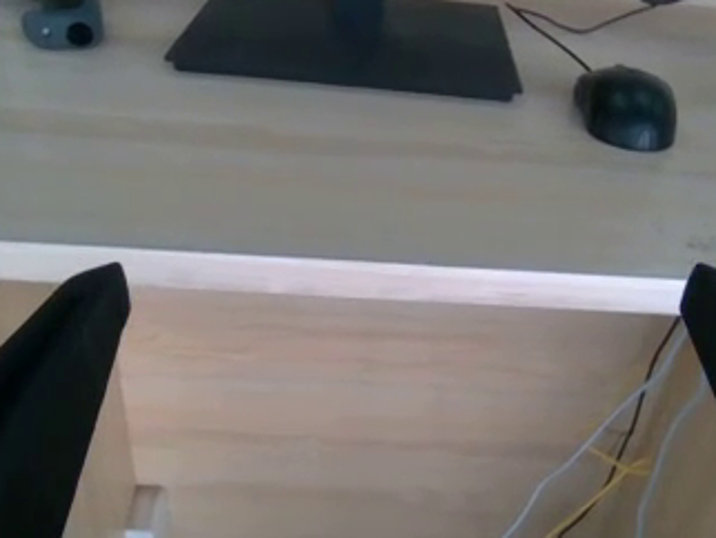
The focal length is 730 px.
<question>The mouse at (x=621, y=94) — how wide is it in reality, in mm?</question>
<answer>Just about 53 mm.</answer>
